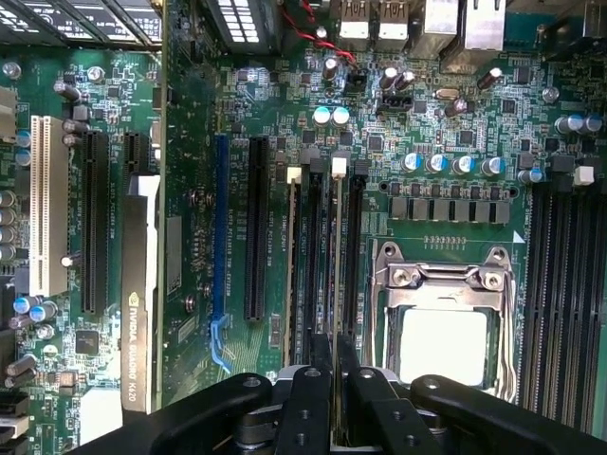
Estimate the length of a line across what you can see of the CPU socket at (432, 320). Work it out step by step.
Physical size ≈ 7.3 cm
Edges: (370, 318), (513, 324)
Size in the image = √((513 - 370)² + (324 - 318)²) = 143 px
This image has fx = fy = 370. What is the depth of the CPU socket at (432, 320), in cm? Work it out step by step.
Depth = focal length · physical size / size in the image = 370 · 7.3 / 143 = 18.9 cm
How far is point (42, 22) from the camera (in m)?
0.16
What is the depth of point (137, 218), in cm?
12.0
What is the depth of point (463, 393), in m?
0.10
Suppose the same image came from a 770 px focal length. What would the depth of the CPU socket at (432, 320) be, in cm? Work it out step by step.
Depth = focal length · physical size / size in the image = 770 · 7.3 / 143 = 39.3 cm
